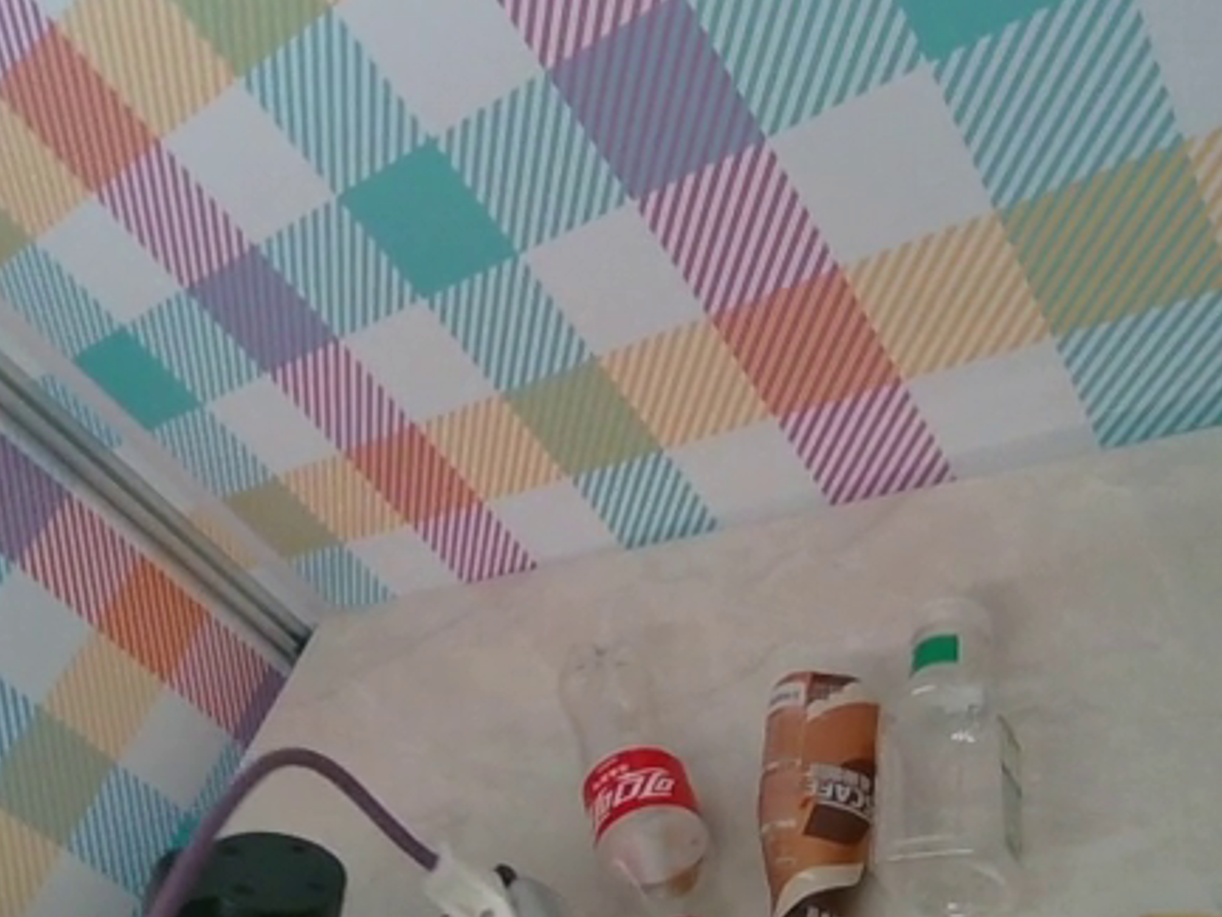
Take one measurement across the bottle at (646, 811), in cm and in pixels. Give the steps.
Real size ~ 5.6 cm
Opposite edges: (594, 831), (693, 795)
Apparent size = sqrt((693 - 594)**2 + (831 - 795)**2) = 105 px
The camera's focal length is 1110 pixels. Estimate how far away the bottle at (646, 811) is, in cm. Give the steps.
Depth = focal length * real size / apparent size = 1110 * 5.6 / 105 = 59.2 cm
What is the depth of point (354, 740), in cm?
92.0
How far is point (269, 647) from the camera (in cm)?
112.7
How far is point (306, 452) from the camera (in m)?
0.91
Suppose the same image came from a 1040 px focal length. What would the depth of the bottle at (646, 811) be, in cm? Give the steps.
Depth = focal length * real size / apparent size = 1040 * 5.6 / 105 = 55.5 cm
